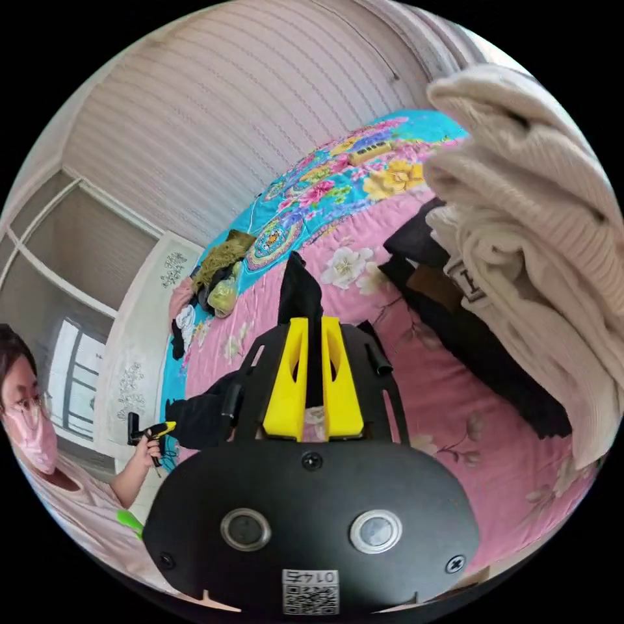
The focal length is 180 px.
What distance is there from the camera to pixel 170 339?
3.796 feet

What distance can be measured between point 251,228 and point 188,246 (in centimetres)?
110.6

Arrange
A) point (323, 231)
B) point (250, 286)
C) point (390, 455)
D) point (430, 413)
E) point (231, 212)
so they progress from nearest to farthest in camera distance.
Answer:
point (390, 455)
point (430, 413)
point (323, 231)
point (250, 286)
point (231, 212)

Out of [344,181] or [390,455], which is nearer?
[390,455]

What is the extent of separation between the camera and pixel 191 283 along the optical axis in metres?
1.071

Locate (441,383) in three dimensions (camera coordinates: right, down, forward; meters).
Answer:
(0.187, 0.094, 0.210)

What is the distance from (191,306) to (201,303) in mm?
352

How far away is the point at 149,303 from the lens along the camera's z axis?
1111 mm

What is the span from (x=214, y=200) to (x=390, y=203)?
1.598 metres

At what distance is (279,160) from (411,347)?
1602mm

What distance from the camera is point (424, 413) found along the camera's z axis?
0.207 metres

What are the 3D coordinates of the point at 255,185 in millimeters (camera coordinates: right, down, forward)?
(-464, -1117, 1276)

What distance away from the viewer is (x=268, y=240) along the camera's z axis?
2.402ft

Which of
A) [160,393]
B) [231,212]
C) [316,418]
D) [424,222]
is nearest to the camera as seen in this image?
[424,222]

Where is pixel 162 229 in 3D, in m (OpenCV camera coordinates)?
(-1.543, -0.923, 1.409)

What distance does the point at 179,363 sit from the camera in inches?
37.60

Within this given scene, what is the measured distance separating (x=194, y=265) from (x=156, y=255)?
0.398 meters

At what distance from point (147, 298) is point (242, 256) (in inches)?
41.03

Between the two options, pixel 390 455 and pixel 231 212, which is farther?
pixel 231 212

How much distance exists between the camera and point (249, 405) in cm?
6.5

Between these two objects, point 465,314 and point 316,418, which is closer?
point 465,314

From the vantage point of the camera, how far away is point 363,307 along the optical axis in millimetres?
333

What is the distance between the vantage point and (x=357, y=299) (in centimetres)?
34.8
